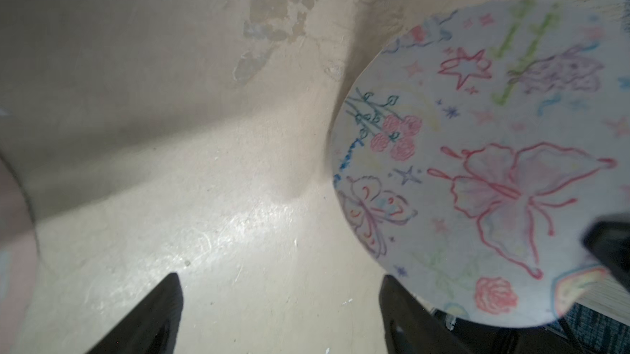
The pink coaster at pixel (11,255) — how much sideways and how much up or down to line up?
left: 122 mm, then up: 4 mm
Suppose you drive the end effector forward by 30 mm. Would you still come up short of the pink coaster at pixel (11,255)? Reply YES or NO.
NO
